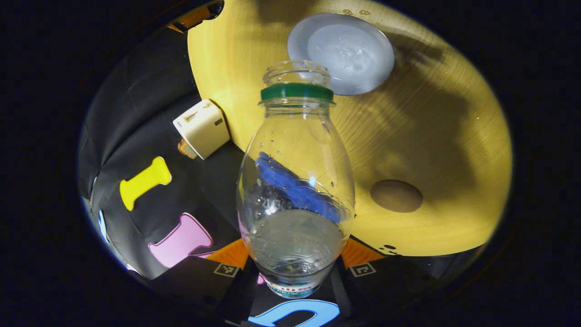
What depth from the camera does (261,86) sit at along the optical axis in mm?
223

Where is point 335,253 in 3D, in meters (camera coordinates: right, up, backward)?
(0.029, -0.065, -0.075)

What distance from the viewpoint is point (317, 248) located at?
2.77 inches

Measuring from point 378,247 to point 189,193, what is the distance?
0.716 metres

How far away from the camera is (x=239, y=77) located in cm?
23.8

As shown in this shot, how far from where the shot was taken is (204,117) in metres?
0.388

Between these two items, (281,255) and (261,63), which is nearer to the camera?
(281,255)

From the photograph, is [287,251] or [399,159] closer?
[287,251]

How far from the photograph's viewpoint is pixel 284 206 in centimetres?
6.8

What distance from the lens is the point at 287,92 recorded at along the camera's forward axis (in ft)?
0.208

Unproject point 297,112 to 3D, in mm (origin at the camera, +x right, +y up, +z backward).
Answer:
(3, 30, -67)

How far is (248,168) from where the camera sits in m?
0.074

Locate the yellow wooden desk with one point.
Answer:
(435, 136)

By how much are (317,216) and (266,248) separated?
1.52 inches

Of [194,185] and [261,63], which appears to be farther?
[194,185]

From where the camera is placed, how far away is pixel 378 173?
0.198 m

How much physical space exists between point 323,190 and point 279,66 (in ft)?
0.263

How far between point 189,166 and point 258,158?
1.612ft
